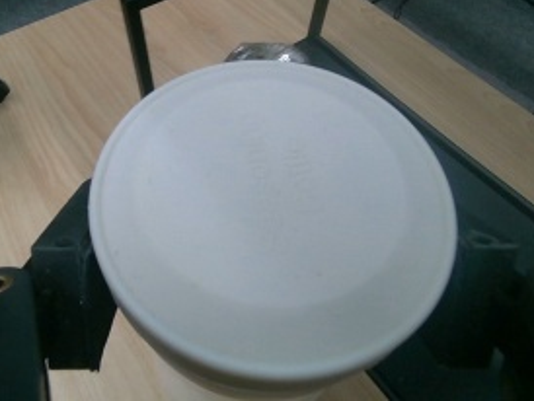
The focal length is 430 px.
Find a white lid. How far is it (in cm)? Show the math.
Location: (275, 224)
Edge pixels: (90, 221), (455, 221)
Span in pixels = 455 - 90 = 365 px
True span ≈ 6.1 cm
Distance = focal length · true span / span in pixels = 430 · 6.1 / 365 = 7.2 cm
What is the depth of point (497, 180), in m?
0.338
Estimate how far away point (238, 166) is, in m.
0.077
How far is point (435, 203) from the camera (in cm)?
7.3
